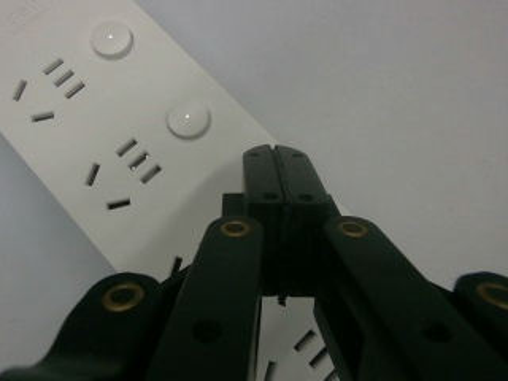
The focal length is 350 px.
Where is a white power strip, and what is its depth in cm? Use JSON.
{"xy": [132, 134], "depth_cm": 12.0}
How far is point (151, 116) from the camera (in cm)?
12.2
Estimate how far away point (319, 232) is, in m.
0.080
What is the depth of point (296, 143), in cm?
15.3
